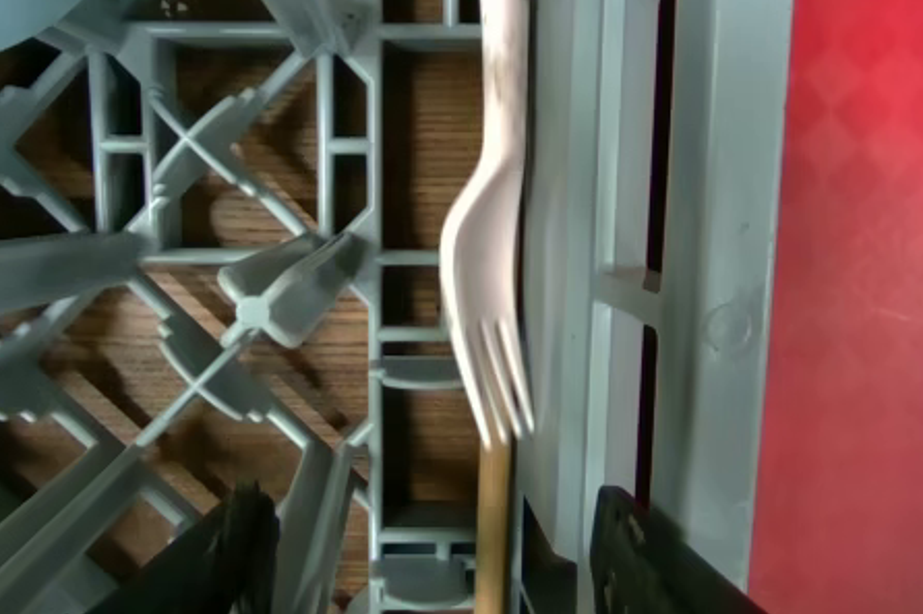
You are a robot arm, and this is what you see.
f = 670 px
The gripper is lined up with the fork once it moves 0.9 cm to the right and 2.2 cm up.
